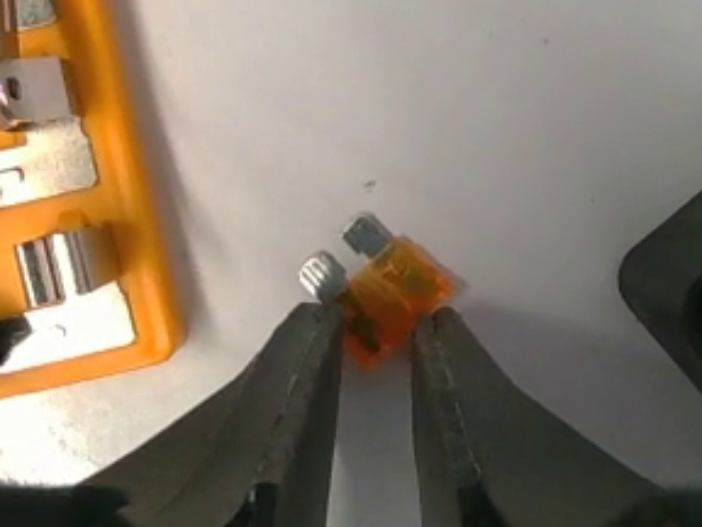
distance between the surface at (269,69) and the surface at (369,406) ... 2 in
the surface at (332,252) camera distance ... 6 in
Euclidean distance the surface at (181,342) to the surface at (188,203) ... 1 in
camera depth of the surface at (181,342) ... 6 in
camera range to the surface at (269,69) ... 6 in
